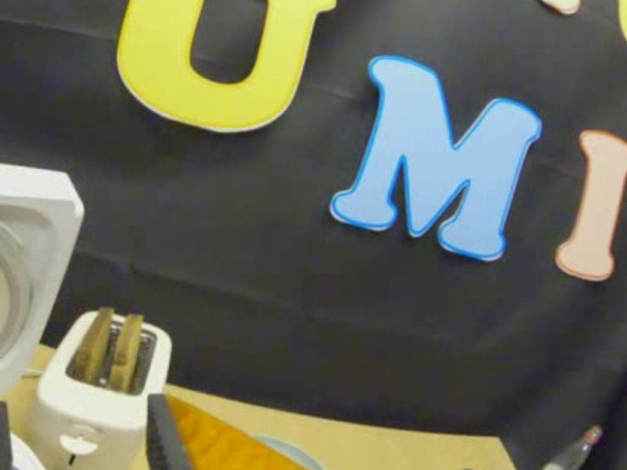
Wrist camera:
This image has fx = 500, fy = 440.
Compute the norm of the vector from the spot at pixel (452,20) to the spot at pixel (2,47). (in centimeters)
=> About 82.7 centimeters apart.
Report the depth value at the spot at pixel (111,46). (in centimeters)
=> It's about 70.3 centimeters away.
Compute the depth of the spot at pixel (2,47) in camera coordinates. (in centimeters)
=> I'd estimate 64.8 centimeters.
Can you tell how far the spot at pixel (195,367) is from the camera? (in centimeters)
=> It's roughly 89.2 centimeters from the lens.
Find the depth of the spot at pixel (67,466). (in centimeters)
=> It's 46.0 centimeters away.
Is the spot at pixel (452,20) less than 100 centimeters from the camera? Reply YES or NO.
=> YES
